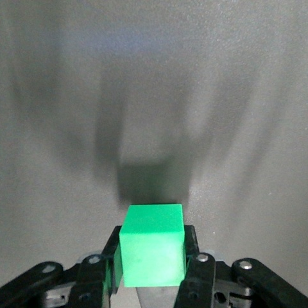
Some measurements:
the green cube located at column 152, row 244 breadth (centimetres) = 3.5
